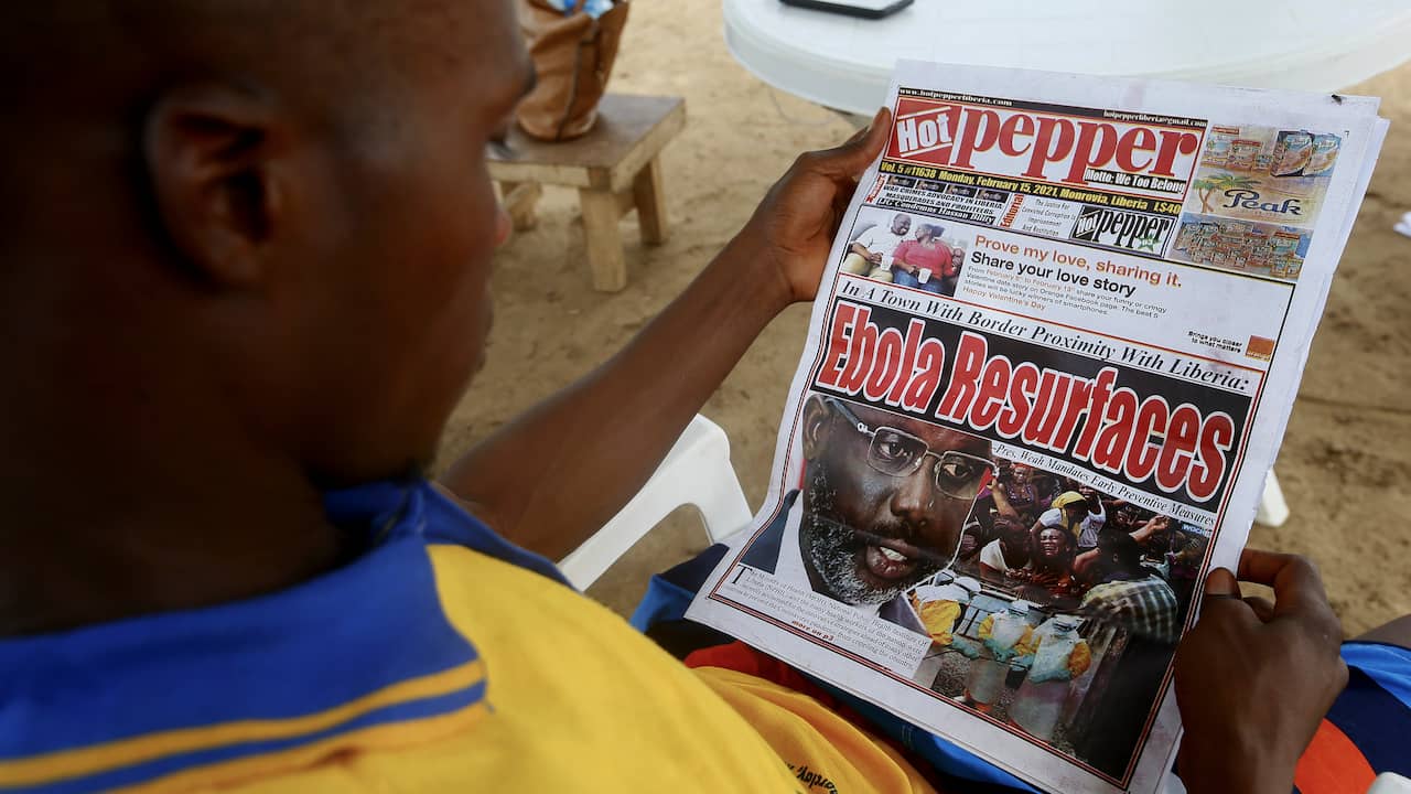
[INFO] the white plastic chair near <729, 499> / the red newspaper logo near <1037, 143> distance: 37 centimetres
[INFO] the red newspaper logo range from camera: 73 centimetres
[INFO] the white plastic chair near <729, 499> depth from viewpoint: 92 centimetres
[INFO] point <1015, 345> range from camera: 71 centimetres
